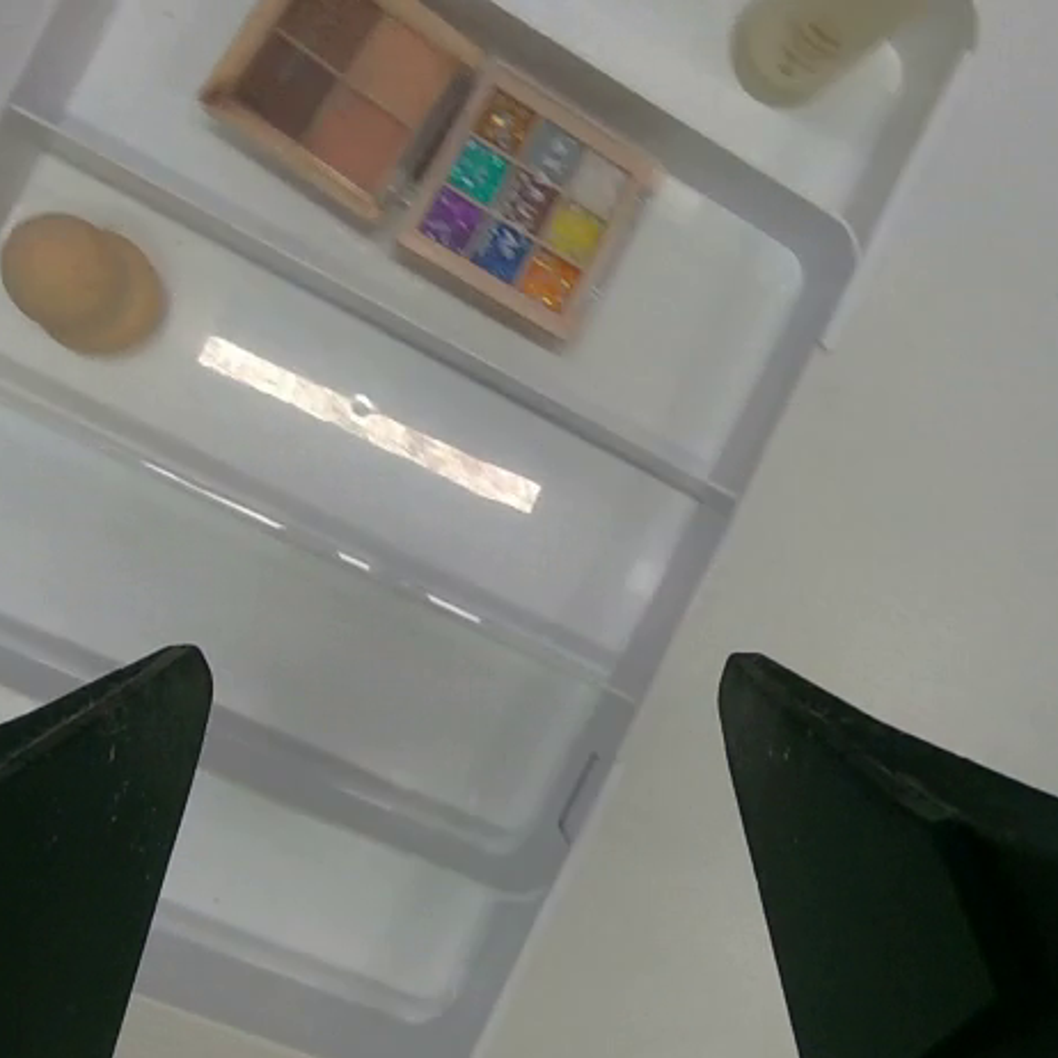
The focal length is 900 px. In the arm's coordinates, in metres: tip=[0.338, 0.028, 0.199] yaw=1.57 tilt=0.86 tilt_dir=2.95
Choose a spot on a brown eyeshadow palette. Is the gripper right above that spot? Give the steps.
Brown eyeshadow palette: at (342, 97)
Going straight down, the gripper lands at: (376, 586)
Offset right in the picture ~ -0.013 m
Offset up in the picture ~ 0.160 m
Picture right, in the arm's axes = (cos(yaw), sin(yaw)) = (cos(1.57), sin(1.57)) = (0.001, 1.000)
Picture up, in the arm's axes = (-sin(yaw), cos(yaw)) = (-1.000, 0.001)
Move = offset right * picture right + offset up * picture up = -0.013 * (0.001, 1.000) + 0.160 * (-1.000, 0.001) = (-0.160, -0.013) m
New position = tip + move = (0.338, 0.028) + (-0.160, -0.013) = (0.178, 0.015) m
Distance to move = sqrt((-0.160)**2 + (-0.013)**2) = 0.161 m
Lined up (within 0.02 m)? 0.161 >= 0.02, so no
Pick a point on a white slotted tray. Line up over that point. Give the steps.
White slotted tray: at (346, 605)
Going straight down, the gripper lands at: (376, 586)
Offset right in the picture ~ -0.010 m
Offset up in the picture ~ -0.007 m
Picture right, in the arm's axes = (cos(yaw), sin(yaw)) = (cos(1.57), sin(1.57)) = (0.001, 1.000)
Picture up, in the arm's axes = (-sin(yaw), cos(yaw)) = (-1.000, 0.001)
Move = offset right * picture right + offset up * picture up = -0.010 * (0.001, 1.000) + (-0.007) * (-1.000, 0.001) = (0.007, -0.010) m
New position = tip + move = (0.338, 0.028) + (0.007, -0.010) = (0.345, 0.018) m
Distance to move = sqrt(0.007**2 + (-0.010)**2) = 0.012 m
Already lined up (within 0.02 m)? 0.012 < 0.02, so yes
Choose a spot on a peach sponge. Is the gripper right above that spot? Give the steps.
Peach sponge: at (83, 282)
Going straight down, the gripper lands at: (376, 586)
Offset right in the picture ~ -0.087 m
Offset up in the picture ~ 0.092 m
Picture right, in the arm's axes = (cos(yaw), sin(yaw)) = (cos(1.57), sin(1.57)) = (0.001, 1.000)
Picture up, in the arm's axes = (-sin(yaw), cos(yaw)) = (-1.000, 0.001)
Move = offset right * picture right + offset up * picture up = -0.087 * (0.001, 1.000) + 0.092 * (-1.000, 0.001) = (-0.092, -0.087) m
New position = tip + move = (0.338, 0.028) + (-0.092, -0.087) = (0.246, -0.059) m
Distance to move = sqrt((-0.092)**2 + (-0.087)**2) = 0.127 m
Lined up (within 0.02 m)? 0.127 >= 0.02, so no
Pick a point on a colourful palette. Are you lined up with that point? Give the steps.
Colourful palette: at (525, 195)
Going straight down, the gripper lands at: (376, 586)
Offset right in the picture ~ 0.048 m
Offset up in the picture ~ 0.134 m
Picture right, in the arm's axes = (cos(yaw), sin(yaw)) = (cos(1.57), sin(1.57)) = (0.001, 1.000)
Picture up, in the arm's axes = (-sin(yaw), cos(yaw)) = (-1.000, 0.001)
Move = offset right * picture right + offset up * picture up = 0.048 * (0.001, 1.000) + 0.134 * (-1.000, 0.001) = (-0.134, 0.048) m
New position = tip + move = (0.338, 0.028) + (-0.134, 0.048) = (0.204, 0.076) m
Distance to move = sqrt((-0.134)**2 + 0.048**2) = 0.142 m
Lined up (within 0.02 m)? 0.142 >= 0.02, so no
